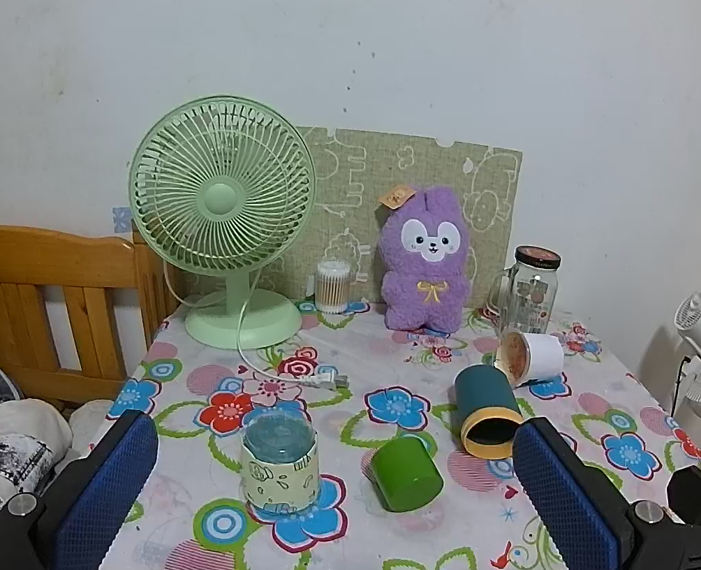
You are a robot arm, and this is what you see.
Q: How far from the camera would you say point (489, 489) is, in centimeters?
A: 35.6 centimeters
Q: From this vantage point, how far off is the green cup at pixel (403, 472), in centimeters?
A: 32.2 centimeters
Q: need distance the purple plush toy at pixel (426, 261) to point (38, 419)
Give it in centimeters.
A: 65.3 centimeters
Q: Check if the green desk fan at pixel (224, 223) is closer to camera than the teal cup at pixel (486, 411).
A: no
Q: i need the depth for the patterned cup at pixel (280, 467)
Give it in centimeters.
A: 29.5 centimeters
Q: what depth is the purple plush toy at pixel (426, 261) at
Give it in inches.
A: 24.5 inches
